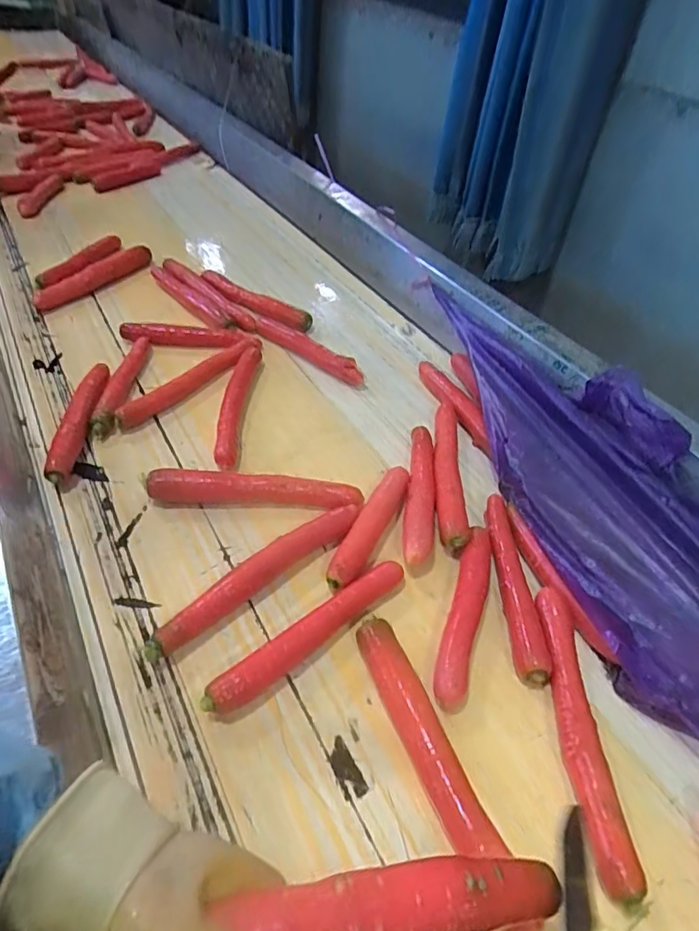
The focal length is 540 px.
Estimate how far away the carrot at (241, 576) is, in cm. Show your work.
Opposite edges: (145, 650), (358, 506)
Real size ≈ 28.2 cm
Size in the image = sqrt((358 - 145)^2 + (650 - 506)^2) = 257 px
Depth = focal length * real size / size in the image = 540 * 28.2 / 257 = 59.3 cm
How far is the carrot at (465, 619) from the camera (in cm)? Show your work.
Opposite edges: (481, 528), (445, 711)
Real size ≈ 20.0 cm
Size in the image = sqrt((481 - 445)^2 + (711 - 528)^2) = 187 px
Depth = focal length * real size / size in the image = 540 * 20.0 / 187 = 57.8 cm
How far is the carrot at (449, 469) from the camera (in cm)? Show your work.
Opposite edges: (440, 404), (456, 554)
Real size ≈ 19.9 cm
Size in the image = sqrt((456 - 440)^2 + (554 - 404)^2) = 151 px
Depth = focal length * real size / size in the image = 540 * 19.9 / 151 = 71.2 cm
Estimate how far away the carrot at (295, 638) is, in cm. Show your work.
Opposite edges: (204, 710), (403, 570)
Real size ≈ 24.4 cm
Size in the image = sqrt((403 - 204)^2 + (710 - 570)^2) = 243 px
Depth = focal length * real size / size in the image = 540 * 24.4 / 243 = 54.2 cm
